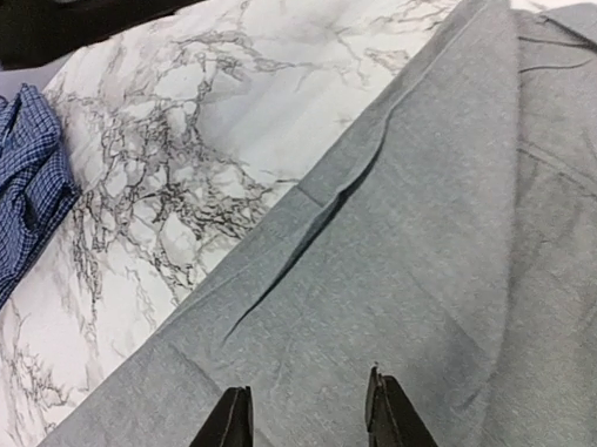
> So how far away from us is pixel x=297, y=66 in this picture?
About 0.265 metres.
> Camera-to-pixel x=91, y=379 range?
About 0.228 metres.
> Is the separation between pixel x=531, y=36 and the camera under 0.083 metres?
No.
